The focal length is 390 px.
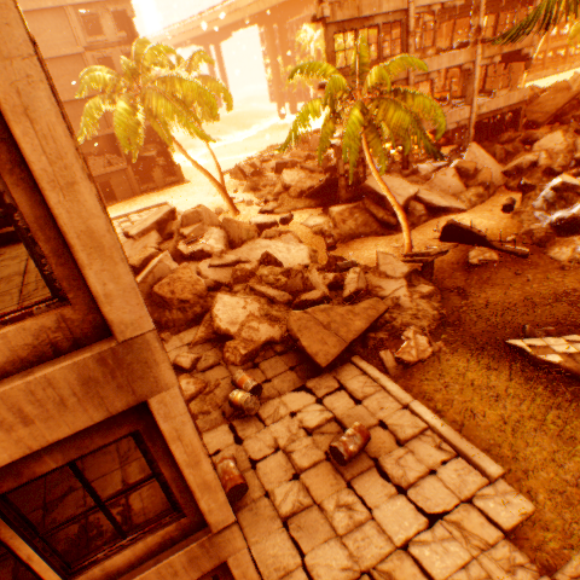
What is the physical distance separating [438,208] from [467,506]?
16044 millimetres

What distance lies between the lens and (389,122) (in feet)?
51.9

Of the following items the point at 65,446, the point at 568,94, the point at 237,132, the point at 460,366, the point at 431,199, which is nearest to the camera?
the point at 65,446

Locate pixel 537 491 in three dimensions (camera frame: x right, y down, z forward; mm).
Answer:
(5058, 4155, 7934)

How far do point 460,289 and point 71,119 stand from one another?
114 ft

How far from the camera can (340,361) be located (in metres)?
12.4

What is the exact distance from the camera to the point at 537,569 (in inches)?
264

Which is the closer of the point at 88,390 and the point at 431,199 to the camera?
the point at 88,390

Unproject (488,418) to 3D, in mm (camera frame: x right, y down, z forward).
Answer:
(4910, 3222, 9631)

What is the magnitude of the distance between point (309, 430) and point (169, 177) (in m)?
39.9

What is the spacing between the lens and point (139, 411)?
11.9ft

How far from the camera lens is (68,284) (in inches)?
115

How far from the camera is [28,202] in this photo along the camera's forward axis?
8.56 ft

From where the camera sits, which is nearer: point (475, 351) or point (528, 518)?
point (528, 518)

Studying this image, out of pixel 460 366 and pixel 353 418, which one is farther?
pixel 460 366

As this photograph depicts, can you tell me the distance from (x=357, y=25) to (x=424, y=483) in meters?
20.2

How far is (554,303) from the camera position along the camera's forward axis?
14.1 m

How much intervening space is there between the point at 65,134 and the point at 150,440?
286 centimetres

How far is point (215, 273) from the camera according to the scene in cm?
1657

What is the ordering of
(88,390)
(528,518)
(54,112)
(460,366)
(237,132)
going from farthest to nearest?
(237,132), (460,366), (528,518), (88,390), (54,112)

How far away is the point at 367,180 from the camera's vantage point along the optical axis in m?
21.8

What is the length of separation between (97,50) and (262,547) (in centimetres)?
3922

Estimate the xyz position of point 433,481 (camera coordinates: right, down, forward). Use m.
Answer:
(3.09, 4.18, 8.31)
